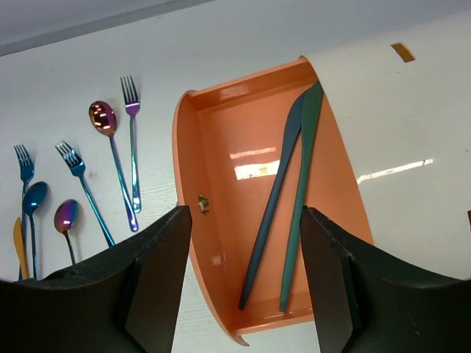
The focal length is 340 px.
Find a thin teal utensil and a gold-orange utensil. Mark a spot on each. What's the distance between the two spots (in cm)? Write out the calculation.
Thin teal utensil: pixel (315, 96), depth: about 27.3 cm
Gold-orange utensil: pixel (18, 229), depth: about 50.0 cm
Offset across the image: about 42.8 cm
Depth offset = 50.0 - 27.3 = 22.7 cm
Total distance = sqrt(offset across the image^2 + depth offset^2) = sqrt(42.8^2 + 22.7^2) = 48.4 cm
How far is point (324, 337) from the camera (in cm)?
10.3
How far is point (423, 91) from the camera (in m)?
0.192
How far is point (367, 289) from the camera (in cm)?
6.6
